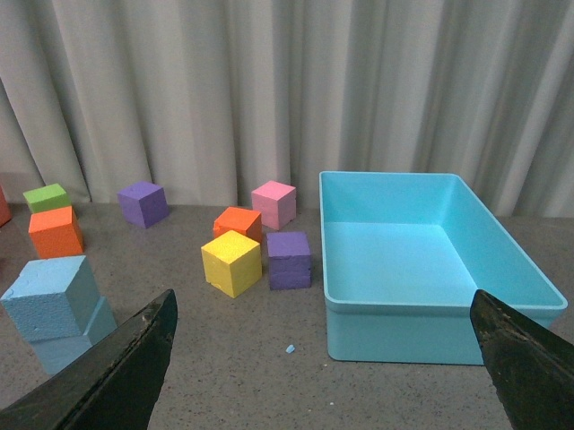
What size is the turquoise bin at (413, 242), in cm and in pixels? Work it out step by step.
Actual size ~ 27.7 cm
Edge pixels: (324, 266), (540, 271)
Size in the image = sqrt((540 - 324)**2 + (271 - 266)**2) = 216 px
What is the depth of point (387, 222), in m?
0.67
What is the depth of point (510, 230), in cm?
65.5
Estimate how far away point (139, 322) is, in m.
0.08
